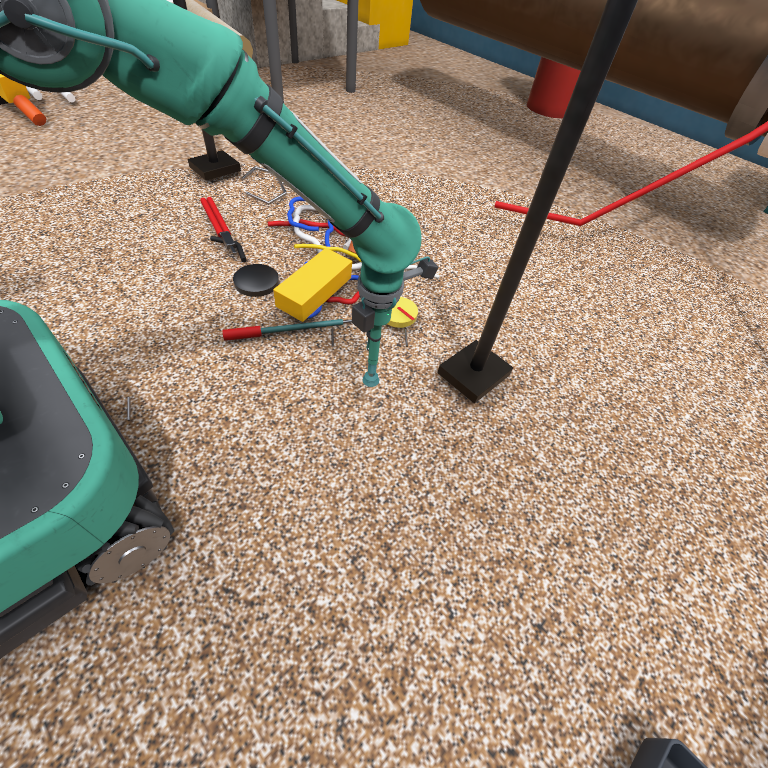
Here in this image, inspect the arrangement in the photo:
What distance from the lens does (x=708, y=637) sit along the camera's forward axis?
0.734 meters

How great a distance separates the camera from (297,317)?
1085 mm

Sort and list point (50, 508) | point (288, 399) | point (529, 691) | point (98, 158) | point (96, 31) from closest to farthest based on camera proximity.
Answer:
point (96, 31), point (50, 508), point (529, 691), point (288, 399), point (98, 158)

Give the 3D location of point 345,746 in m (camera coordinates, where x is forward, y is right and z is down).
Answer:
(0.602, -0.054, 0.513)

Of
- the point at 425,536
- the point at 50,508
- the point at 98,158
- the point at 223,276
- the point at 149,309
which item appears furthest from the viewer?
the point at 98,158

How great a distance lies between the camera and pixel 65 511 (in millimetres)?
517

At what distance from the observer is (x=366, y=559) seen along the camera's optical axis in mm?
763

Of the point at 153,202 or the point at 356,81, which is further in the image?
the point at 356,81

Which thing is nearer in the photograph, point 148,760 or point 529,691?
point 148,760

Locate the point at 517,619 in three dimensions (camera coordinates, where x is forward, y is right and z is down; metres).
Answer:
(0.724, 0.227, 0.401)

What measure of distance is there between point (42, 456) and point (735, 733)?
108.4 cm

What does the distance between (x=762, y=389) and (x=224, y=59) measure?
1397 mm

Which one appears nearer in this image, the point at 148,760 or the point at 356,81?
the point at 148,760

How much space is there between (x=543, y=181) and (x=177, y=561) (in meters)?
0.870

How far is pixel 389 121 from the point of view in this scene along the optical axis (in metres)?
2.013

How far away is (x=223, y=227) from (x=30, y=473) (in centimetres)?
97.9

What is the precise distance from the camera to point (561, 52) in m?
1.647

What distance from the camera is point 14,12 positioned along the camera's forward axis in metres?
0.273

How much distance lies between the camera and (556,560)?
792mm

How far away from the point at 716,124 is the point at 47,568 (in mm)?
3047

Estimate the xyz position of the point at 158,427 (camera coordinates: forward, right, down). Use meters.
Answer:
(0.890, -0.472, 0.091)

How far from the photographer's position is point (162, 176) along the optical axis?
151.7 centimetres

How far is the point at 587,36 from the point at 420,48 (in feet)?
5.580
